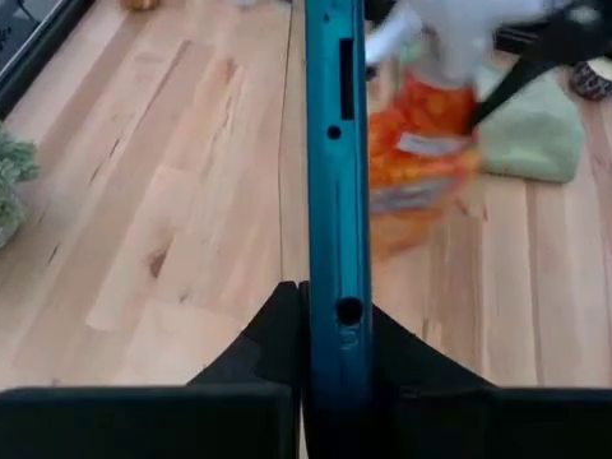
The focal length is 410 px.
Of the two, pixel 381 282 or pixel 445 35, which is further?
pixel 381 282

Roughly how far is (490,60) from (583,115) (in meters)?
0.15

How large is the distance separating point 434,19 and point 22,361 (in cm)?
40.2

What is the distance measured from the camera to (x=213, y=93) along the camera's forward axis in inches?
19.65

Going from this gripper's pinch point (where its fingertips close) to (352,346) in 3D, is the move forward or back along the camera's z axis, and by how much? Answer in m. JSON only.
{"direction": "back", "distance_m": 0.043}

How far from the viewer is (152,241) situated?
0.40 m

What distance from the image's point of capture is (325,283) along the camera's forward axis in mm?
68

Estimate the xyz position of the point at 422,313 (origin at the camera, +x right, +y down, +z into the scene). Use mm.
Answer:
(110, 79, 397)

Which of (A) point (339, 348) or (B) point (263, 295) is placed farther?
(B) point (263, 295)

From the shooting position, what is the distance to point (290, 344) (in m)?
0.07

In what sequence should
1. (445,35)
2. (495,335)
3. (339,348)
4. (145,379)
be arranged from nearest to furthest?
(339,348), (445,35), (145,379), (495,335)

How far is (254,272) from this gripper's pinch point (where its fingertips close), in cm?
29.1

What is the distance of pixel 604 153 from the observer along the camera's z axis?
53.1 centimetres

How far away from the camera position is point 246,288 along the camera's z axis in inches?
15.19

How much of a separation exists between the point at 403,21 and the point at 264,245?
0.23 meters

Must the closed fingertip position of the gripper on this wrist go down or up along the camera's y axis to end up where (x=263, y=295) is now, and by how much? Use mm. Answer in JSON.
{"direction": "down", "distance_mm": 41}

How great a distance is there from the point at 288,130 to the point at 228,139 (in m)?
0.07

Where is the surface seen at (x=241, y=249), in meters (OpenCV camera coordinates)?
(-0.064, 0.019, 0.404)

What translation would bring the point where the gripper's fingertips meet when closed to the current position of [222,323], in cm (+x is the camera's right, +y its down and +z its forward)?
(-7.9, 6.4, 25.7)

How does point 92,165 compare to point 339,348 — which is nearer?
point 339,348

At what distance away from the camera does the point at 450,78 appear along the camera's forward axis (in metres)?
0.28

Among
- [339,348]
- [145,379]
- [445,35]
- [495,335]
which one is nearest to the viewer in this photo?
[339,348]

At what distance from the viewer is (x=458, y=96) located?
0.28m

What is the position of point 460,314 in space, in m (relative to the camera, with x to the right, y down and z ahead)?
(0.147, 0.081, 0.402)

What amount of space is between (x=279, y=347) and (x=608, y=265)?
0.50m

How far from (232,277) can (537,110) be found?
0.41m

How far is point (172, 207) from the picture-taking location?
41.7 centimetres
